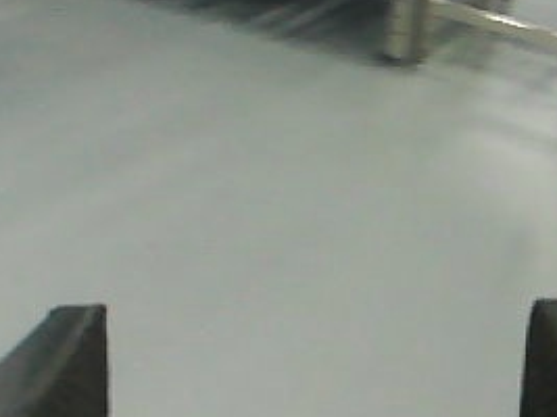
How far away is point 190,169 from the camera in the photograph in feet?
7.551

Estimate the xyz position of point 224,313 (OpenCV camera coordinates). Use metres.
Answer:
(-0.096, 0.186, 1.859)

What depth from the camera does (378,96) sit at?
105.86 inches

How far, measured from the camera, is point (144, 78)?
234.4cm

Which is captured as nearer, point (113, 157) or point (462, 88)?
point (113, 157)

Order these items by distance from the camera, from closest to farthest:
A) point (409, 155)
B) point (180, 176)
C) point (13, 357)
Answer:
point (13, 357), point (180, 176), point (409, 155)

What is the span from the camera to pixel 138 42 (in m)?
2.534

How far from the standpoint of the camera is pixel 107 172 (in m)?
1.949

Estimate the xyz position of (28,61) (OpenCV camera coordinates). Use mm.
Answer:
(-572, -338, 2369)

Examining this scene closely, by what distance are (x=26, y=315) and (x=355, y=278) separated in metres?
0.601

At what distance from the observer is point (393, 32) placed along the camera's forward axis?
9.400ft

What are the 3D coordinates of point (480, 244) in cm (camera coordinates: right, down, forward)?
(41.2, 7.4, 210.2)

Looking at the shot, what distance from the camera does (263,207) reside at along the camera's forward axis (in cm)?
217.8

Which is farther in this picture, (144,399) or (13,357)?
(144,399)

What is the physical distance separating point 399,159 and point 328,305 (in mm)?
611

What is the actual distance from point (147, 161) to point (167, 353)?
414 mm

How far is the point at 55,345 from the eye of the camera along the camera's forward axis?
105mm

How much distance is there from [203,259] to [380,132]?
703 mm

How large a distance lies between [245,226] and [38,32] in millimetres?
817

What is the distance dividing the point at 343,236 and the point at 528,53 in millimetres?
1222

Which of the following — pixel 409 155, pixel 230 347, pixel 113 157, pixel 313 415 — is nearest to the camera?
pixel 313 415

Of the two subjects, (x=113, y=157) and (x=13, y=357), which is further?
(x=113, y=157)

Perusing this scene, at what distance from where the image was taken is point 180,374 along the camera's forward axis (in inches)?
67.69
